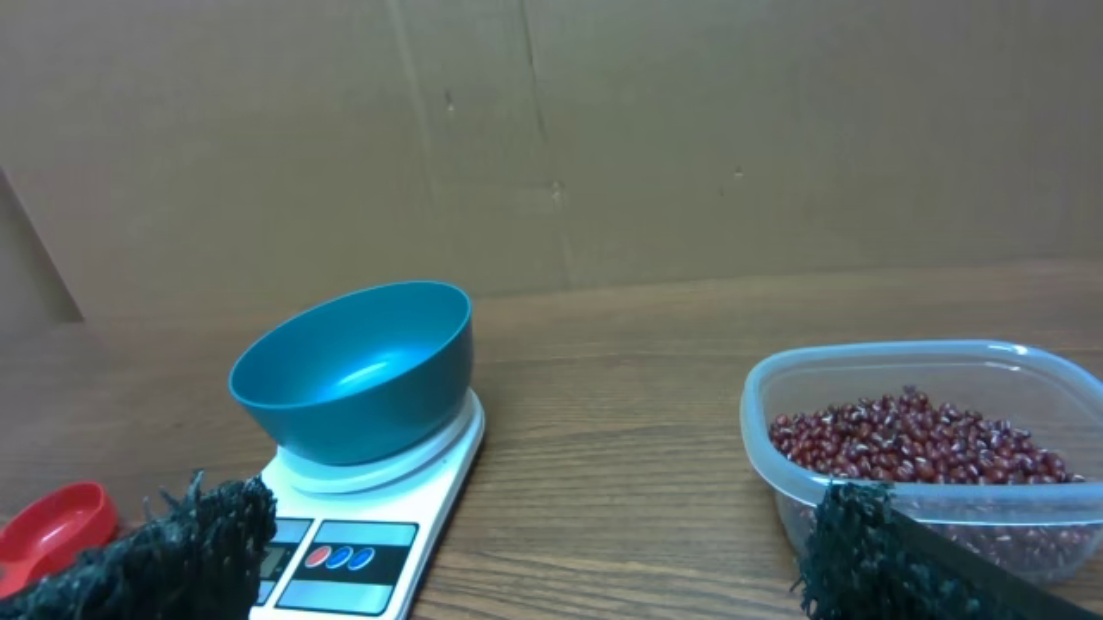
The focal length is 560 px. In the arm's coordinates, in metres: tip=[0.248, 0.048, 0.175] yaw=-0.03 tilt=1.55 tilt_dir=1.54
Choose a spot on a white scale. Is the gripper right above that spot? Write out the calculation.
White scale: pixel (362, 514)
Spot straight below the gripper: below the picture
Error right in the picture ~ -0.147 m
Error up in the picture ~ 0.186 m
Picture right, in the arm's axes = (cos(yaw), sin(yaw)) = (cos(-0.03), sin(-0.03)) = (1.000, -0.030)
Picture up, in the arm's axes = (-sin(yaw), cos(yaw)) = (0.030, 1.000)
Move = error right * picture right + error up * picture up = -0.147 * (1.000, -0.030) + 0.186 * (0.030, 1.000) = (-0.141, 0.190) m
Goal = tip + move = (0.248, 0.048) + (-0.141, 0.190) = (0.107, 0.238) m
Distance to move = sqrt((-0.141)**2 + 0.190**2) = 0.237 m
Lined up (within 0.02 m)? 0.237 >= 0.02, so no
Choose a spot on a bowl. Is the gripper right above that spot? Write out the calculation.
Bowl: pixel (362, 336)
Spot straight below the gripper: below the picture
Error right in the picture ~ -0.179 m
Error up in the picture ~ 0.338 m
Picture right, in the arm's axes = (cos(yaw), sin(yaw)) = (cos(-0.03), sin(-0.03)) = (1.000, -0.030)
Picture up, in the arm's axes = (-sin(yaw), cos(yaw)) = (0.030, 1.000)
Move = error right * picture right + error up * picture up = -0.179 * (1.000, -0.030) + 0.338 * (0.030, 1.000) = (-0.169, 0.343) m
Goal = tip + move = (0.248, 0.048) + (-0.169, 0.343) = (0.079, 0.391) m
Distance to move = sqrt((-0.169)**2 + 0.343**2) = 0.382 m
Lined up (within 0.02 m)? 0.382 >= 0.02, so no
